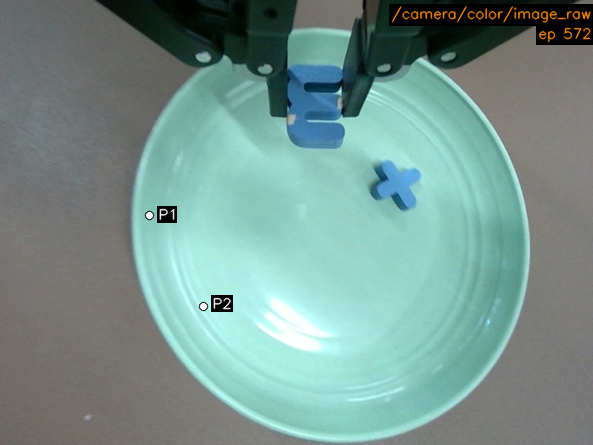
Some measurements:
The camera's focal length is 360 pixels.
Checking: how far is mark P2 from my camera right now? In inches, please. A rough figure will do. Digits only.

6

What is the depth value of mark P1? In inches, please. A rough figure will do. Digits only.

6

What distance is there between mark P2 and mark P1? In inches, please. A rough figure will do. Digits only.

2

